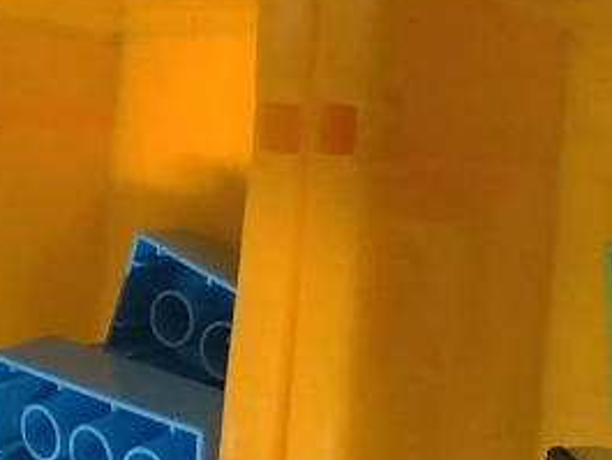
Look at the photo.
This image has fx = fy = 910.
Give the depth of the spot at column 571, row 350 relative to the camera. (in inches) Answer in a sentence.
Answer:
From the lens, the spot at column 571, row 350 is about 7.2 in away.
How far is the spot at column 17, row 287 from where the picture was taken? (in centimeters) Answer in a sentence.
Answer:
The estimated depth of the spot at column 17, row 287 from the camera is 22.4 cm.
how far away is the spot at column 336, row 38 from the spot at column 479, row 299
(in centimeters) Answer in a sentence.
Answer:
The direct distance between the spot at column 479, row 299 and the spot at column 336, row 38 works out to 5.6 cm.
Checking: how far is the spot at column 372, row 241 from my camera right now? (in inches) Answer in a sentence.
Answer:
From the lens, the spot at column 372, row 241 is about 4.9 in away.
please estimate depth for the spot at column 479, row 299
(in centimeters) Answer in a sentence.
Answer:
The spot at column 479, row 299 lies at roughly 15.7 cm from the camera.
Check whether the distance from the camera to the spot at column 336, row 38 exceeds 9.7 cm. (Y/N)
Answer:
Y
